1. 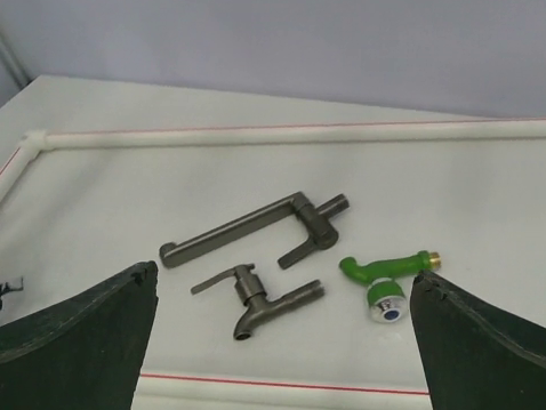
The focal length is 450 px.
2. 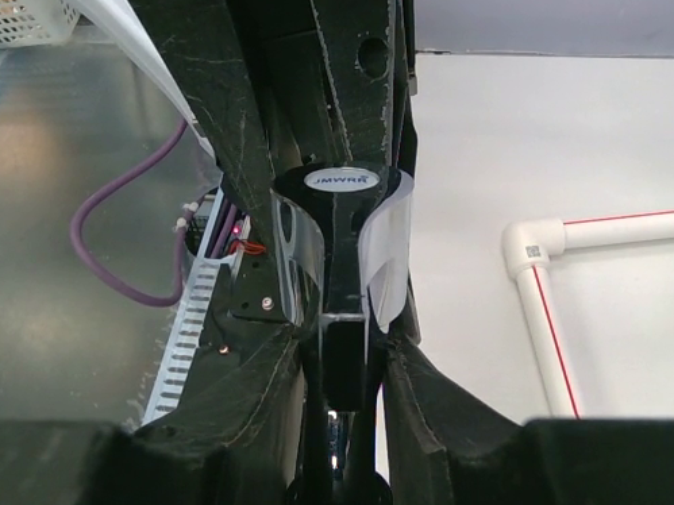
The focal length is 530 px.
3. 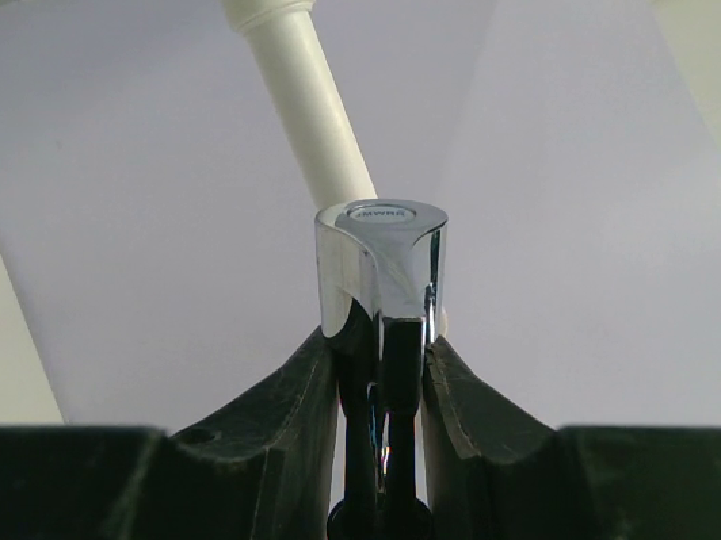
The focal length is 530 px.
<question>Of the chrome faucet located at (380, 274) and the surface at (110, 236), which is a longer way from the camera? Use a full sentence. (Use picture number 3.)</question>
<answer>Of the chrome faucet located at (380, 274) and the surface at (110, 236), the one farther from the camera is the surface at (110, 236).</answer>
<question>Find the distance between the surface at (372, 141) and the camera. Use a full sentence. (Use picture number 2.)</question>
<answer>The camera's distance to the surface at (372, 141) comes out to 0.134 m.</answer>
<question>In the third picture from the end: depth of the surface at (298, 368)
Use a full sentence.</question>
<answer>From the lens, the surface at (298, 368) is about 0.428 m away.</answer>
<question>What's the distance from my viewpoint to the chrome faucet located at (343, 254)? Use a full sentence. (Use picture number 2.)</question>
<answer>The range from the camera to the chrome faucet located at (343, 254) is 0.107 m.</answer>
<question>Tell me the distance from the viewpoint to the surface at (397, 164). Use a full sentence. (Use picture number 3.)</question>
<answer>The picture puts the surface at (397, 164) at a depth of 0.676 m.</answer>
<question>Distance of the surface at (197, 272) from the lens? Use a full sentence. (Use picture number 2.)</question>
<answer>From the lens, the surface at (197, 272) is about 0.480 m away.</answer>
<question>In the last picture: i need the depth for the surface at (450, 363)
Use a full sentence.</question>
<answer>Seen from the camera, the surface at (450, 363) lies at a depth of 0.111 m.</answer>
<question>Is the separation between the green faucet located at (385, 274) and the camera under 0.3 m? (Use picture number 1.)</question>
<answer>no</answer>
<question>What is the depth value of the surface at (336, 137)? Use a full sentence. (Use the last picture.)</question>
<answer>The surface at (336, 137) is at a depth of 0.197 m.</answer>
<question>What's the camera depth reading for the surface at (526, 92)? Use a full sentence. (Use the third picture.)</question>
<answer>The surface at (526, 92) appears at a camera distance of 0.688 m.</answer>
